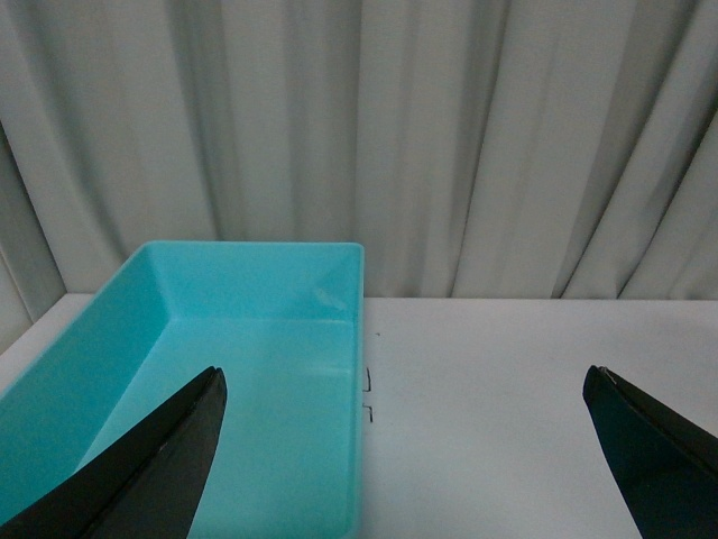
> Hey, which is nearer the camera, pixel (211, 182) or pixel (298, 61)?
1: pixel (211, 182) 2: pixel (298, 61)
2
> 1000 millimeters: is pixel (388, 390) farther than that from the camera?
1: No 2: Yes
1
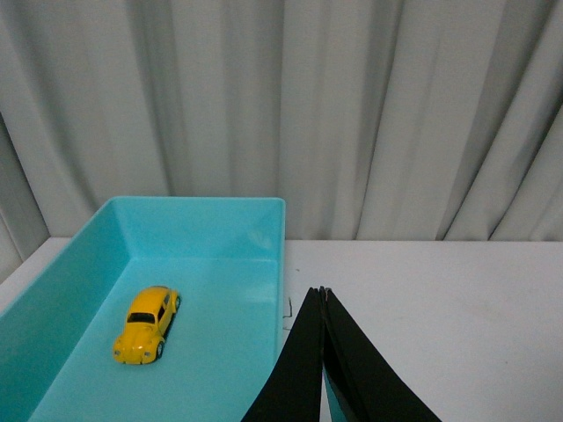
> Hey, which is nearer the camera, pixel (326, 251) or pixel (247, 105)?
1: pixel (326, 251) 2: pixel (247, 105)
2
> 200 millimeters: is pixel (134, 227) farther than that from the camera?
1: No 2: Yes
2
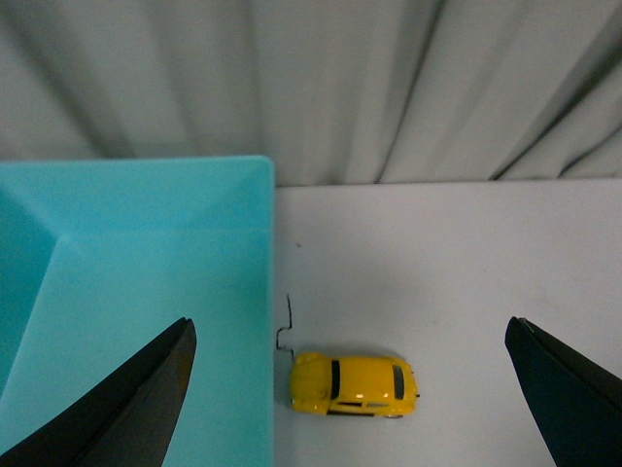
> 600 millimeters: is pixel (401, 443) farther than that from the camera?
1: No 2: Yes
1
